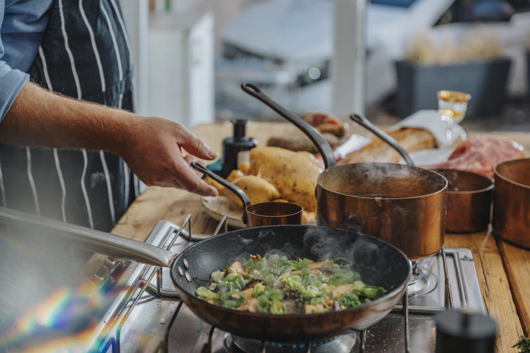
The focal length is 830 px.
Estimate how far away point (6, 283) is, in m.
1.24
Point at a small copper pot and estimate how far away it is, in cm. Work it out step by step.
Position in the image: (467, 201)
Endpoints: (465, 171), (470, 232)
Apparent size = √((470 - 465)² + (232 - 171)²) = 61 px
Actual size ≈ 9.6 cm
Depth = focal length · actual size / apparent size = 830 · 9.6 / 61 = 130.6 cm
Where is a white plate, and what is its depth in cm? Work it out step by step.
Position in the image: (226, 210)
Endpoints: (200, 203), (315, 224)
Apparent size = √((315 - 200)² + (224 - 203)²) = 117 px
Actual size ≈ 19.0 cm
Depth = focal length · actual size / apparent size = 830 · 19.0 / 117 = 134.8 cm
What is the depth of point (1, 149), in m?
1.40
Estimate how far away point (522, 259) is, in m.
1.23
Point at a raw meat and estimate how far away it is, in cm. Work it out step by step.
Position in the image: (481, 154)
Endpoints: (423, 166), (521, 146)
Apparent size = √((521 - 423)² + (166 - 146)²) = 100 px
Actual size ≈ 18.2 cm
Depth = focal length · actual size / apparent size = 830 · 18.2 / 100 = 151.1 cm
